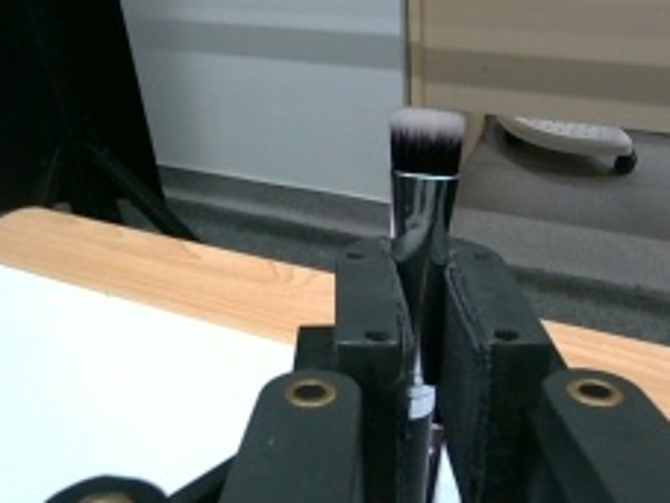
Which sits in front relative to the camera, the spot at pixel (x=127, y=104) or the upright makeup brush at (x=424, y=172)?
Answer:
The upright makeup brush at (x=424, y=172).
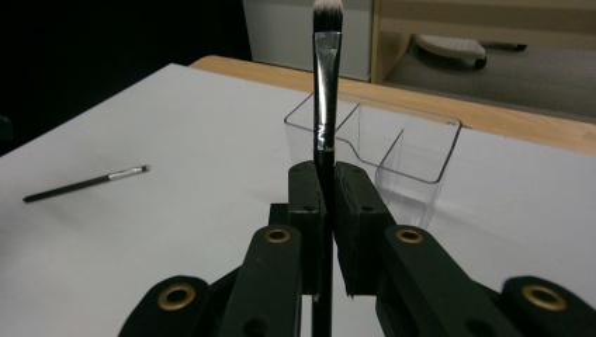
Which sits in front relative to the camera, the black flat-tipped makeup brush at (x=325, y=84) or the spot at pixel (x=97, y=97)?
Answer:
The black flat-tipped makeup brush at (x=325, y=84).
